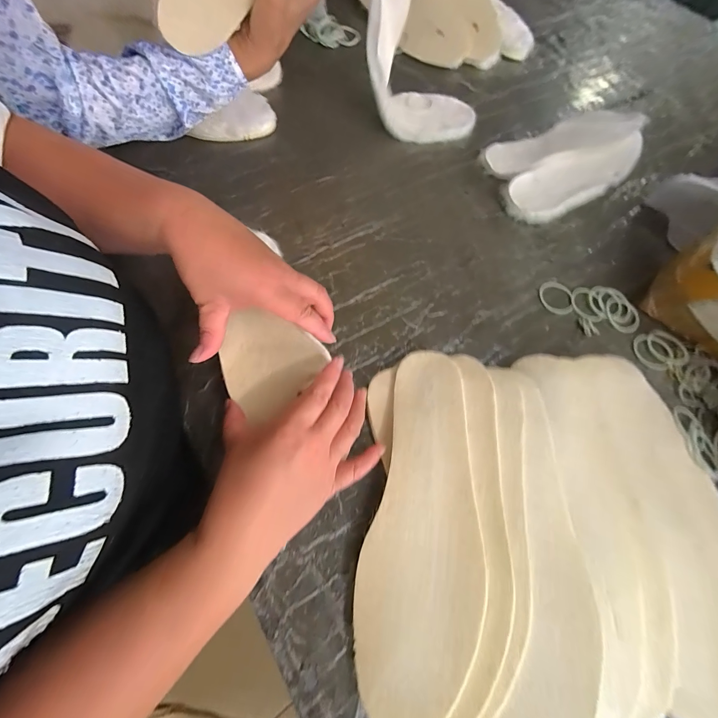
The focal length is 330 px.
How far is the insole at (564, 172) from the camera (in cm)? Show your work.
Edge pixels: (506, 211), (642, 142)
Real span: about 21.9 cm
Apparent span = sqrt((642 - 506)^2 + (211 - 142)^2) = 153 px
Depth = focal length * real span / apparent span = 330 * 21.9 / 153 = 47.2 cm
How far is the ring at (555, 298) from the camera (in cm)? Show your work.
Edge pixels: (538, 295), (573, 295)
Real span: about 4.3 cm
Apparent span = 573 - 538 = 35 px
Depth = focal length * real span / apparent span = 330 * 4.3 / 35 = 40.5 cm
